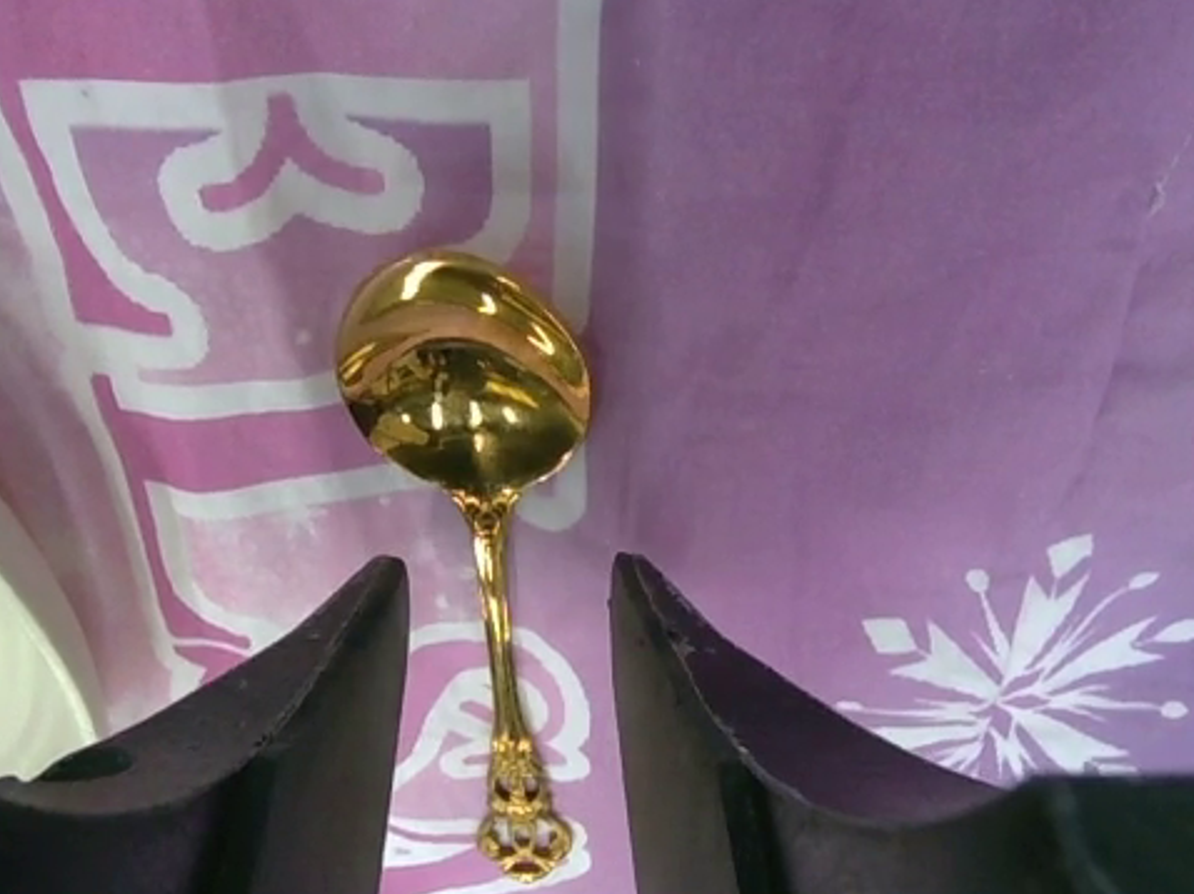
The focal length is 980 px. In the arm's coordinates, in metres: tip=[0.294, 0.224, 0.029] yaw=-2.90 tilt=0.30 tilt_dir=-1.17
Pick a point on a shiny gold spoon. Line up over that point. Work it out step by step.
Shiny gold spoon: pixel (463, 375)
Spot straight below the gripper: (509, 556)
Gap right in the image ≈ -0.006 m
Gap up in the image ≈ 0.035 m
Image right, in the arm's axes = (cos(yaw), sin(yaw)) = (cos(-2.90), sin(-2.90)) = (-0.971, -0.239)
Image up, in the arm's axes = (-sin(yaw), cos(yaw)) = (0.239, -0.971)
Move = gap right * image right + gap up * image up = -0.006 * (-0.971, -0.239) + 0.035 * (0.239, -0.971) = (0.014, -0.033) m
Goal = tip + move = (0.294, 0.224) + (0.014, -0.033) = (0.308, 0.191) m
Distance to move = sqrt(0.014^2 + (-0.033)^2) = 0.036 m
Already lined up (within 0.02 m)? 0.036 >= 0.02, so no
